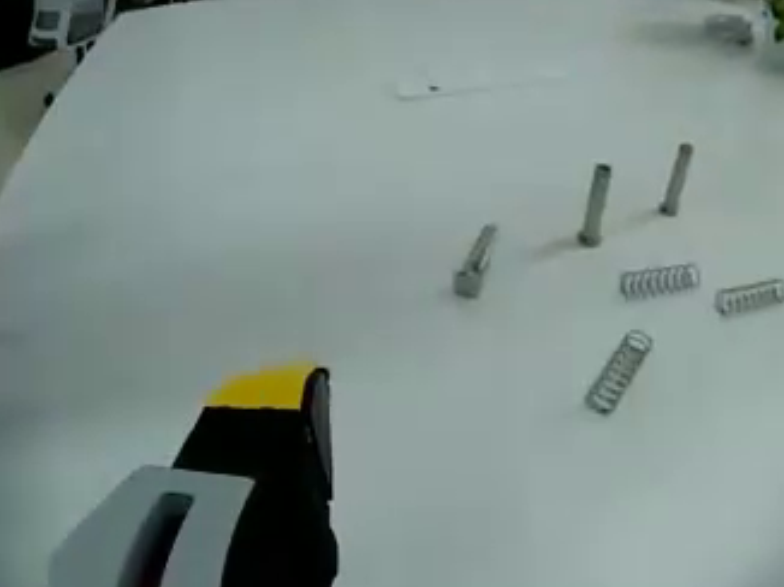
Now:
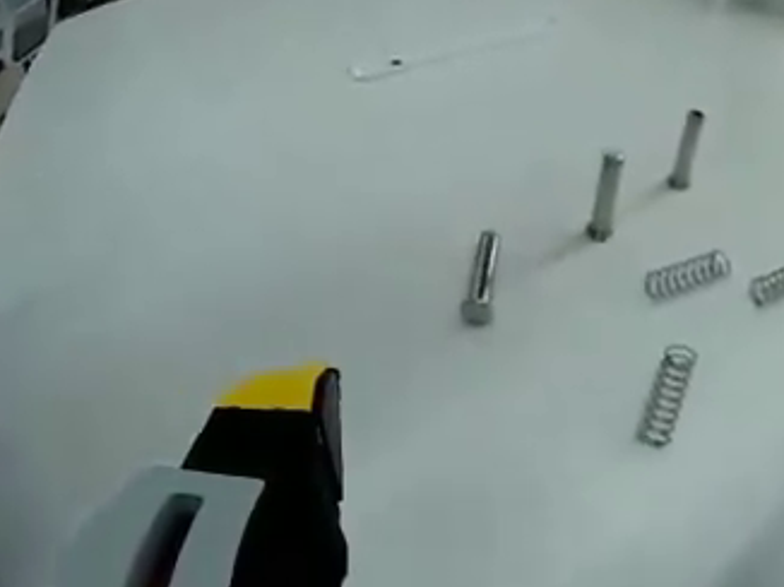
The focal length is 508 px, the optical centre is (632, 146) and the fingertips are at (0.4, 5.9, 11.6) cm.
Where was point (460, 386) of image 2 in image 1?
[441, 348]
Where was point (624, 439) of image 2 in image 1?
[577, 405]
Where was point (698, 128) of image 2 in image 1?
[688, 160]
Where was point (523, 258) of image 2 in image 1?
[517, 250]
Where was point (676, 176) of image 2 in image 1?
[667, 204]
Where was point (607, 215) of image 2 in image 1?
[596, 221]
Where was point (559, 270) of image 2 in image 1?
[548, 265]
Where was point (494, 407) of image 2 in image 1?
[466, 362]
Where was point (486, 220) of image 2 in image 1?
[489, 216]
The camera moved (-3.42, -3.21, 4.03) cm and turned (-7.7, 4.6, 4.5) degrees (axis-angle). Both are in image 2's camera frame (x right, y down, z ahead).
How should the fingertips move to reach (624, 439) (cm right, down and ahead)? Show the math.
In image 1: (577, 405)
Lens distortion: too large to triangulate
Depth by eye ≈ 19.7 cm
Right of the camera ≈ -0.4 cm
Down from the camera ≈ 12.9 cm
Offset = (right, down, depth) − fingertips = (-0.4, 12.9, 19.7) − (0.4, 5.9, 11.6) = (-0.8, 7.0, 8.1) cm
Between the fingers? no
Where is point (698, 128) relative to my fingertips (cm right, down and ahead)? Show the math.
In image 1: (688, 160)
Lens distortion: small
Without the rotation = (688, 160) rotated by (7.7, -4.6, -4.5) degrees = (645, 89)
Shift in x = 645 − 698 = -53 px
Pixels from centre = 645 − 632 = 13 px
Depth = (focal length × move right − pixels from centre × move ahead) / shift = (508 × (-3.42) − 13 × 4.03) / (-53) = (-1737.36 − 52.39) / (-53) = -1789.75 / (-53) = 33.8 cm
Right of the camera = (x − centre x) × depth / focal length = (698 − 632) × 33.8 / 508 = 4.4 cm
Down from the camera = (y − centre y) × depth / focal length = (128 − 146) × 33.8 / 508 = -1.2 cm
Offset = (right, down, depth) − fingertips = (4.4, -1.2, 33.8) − (0.4, 5.9, 11.6) = (4.0, -7.1, 22.2) cm
Between the fingers? no
